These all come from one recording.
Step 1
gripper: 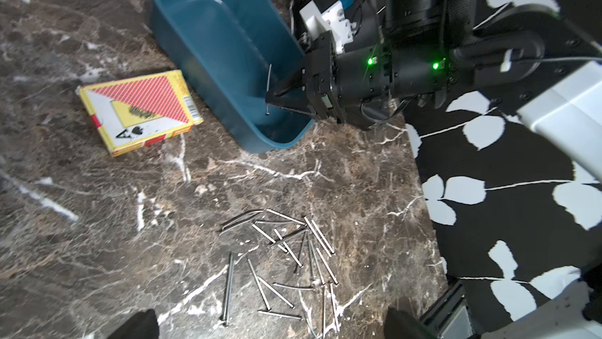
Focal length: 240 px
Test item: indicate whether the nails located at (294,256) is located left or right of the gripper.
right
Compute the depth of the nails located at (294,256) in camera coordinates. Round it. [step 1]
36 centimeters
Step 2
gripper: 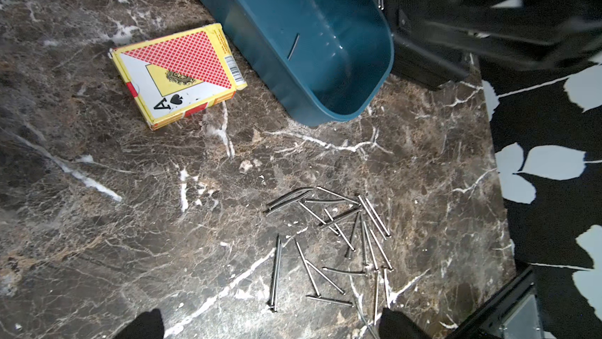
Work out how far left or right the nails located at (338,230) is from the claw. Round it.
9 centimeters to the right
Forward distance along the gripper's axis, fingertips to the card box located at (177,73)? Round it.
18 centimeters
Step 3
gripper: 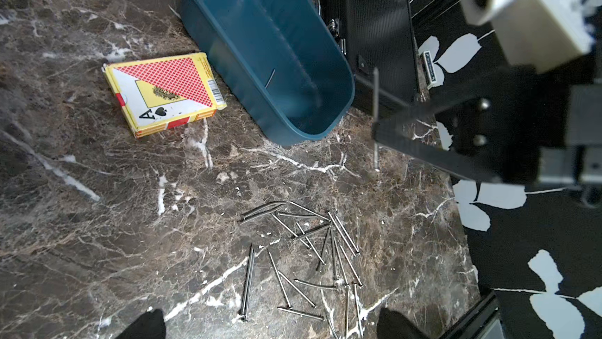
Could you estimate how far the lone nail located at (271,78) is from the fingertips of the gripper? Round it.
33 centimeters
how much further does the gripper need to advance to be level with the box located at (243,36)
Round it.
33 centimeters
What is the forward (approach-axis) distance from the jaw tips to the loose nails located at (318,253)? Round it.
20 centimeters
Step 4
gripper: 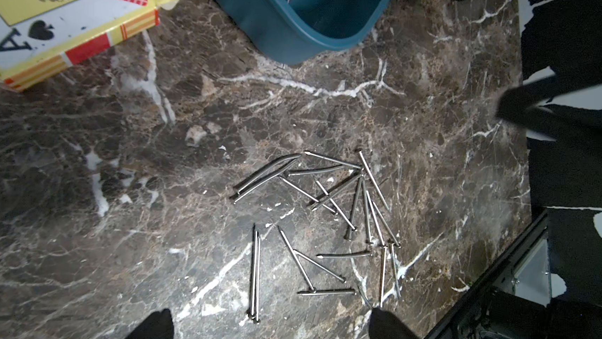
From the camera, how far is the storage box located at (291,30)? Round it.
15 centimeters
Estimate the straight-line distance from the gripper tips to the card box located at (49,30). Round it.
18 centimeters
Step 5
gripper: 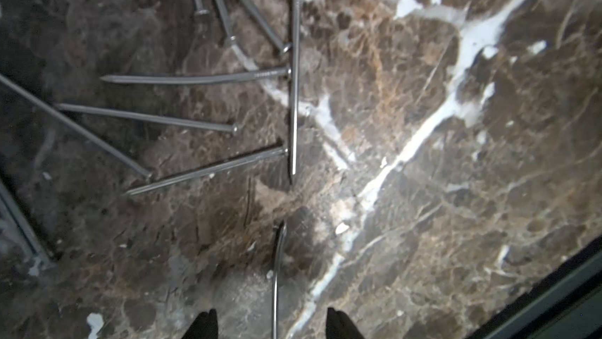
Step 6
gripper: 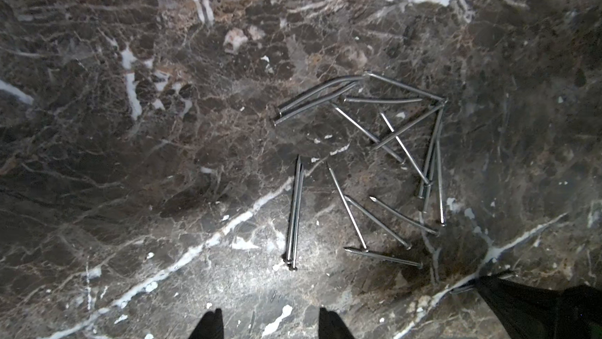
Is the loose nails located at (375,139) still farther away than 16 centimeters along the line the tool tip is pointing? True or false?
false
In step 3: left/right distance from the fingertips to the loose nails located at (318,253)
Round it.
7 centimeters to the right
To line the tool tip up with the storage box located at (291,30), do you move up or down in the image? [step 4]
up
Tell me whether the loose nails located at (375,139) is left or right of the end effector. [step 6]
right
